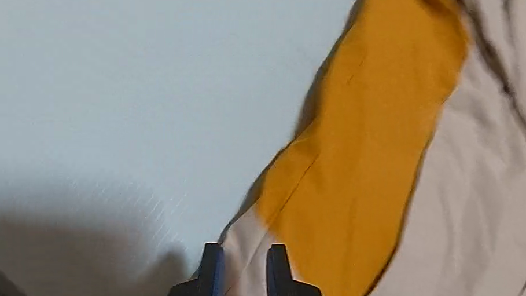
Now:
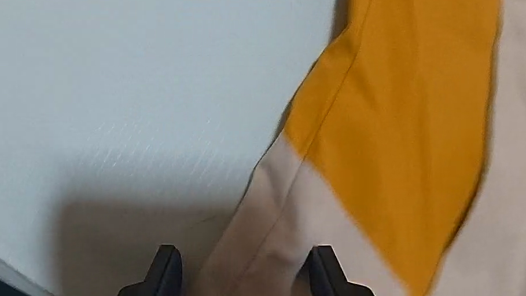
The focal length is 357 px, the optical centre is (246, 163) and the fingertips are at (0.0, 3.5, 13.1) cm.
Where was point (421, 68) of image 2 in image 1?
[361, 167]
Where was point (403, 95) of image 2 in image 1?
[344, 188]
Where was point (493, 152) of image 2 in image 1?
[404, 238]
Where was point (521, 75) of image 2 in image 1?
[441, 176]
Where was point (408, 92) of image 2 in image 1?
[347, 186]
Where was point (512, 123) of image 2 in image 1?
[424, 216]
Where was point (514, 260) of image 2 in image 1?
out of view
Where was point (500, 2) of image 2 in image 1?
[438, 114]
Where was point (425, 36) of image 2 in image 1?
[370, 141]
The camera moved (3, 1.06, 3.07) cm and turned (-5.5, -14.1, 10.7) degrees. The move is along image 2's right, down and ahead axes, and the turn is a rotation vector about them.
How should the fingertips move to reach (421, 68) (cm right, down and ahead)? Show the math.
Same point in image 1: (361, 167)
Lens distortion: too large to triangulate
Estimated depth: about 14.1 cm
Right of the camera: about 7.8 cm
Down from the camera: about -4.2 cm
From the fingertips = (right, down, depth) - fingertips = (7.8, -4.2, 14.1) - (0.0, 3.5, 13.1) = (7.8, -7.7, 1.0) cm
Between the fingers? no
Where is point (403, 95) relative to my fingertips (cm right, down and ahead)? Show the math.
Same point in image 1: (344, 188)
Lens distortion: too large to triangulate
Estimated depth: about 13.6 cm
Right of the camera: about 6.5 cm
Down from the camera: about -2.8 cm
From the fingertips = (right, down, depth) - fingertips = (6.5, -2.8, 13.6) - (0.0, 3.5, 13.1) = (6.5, -6.3, 0.5) cm
Between the fingers? no
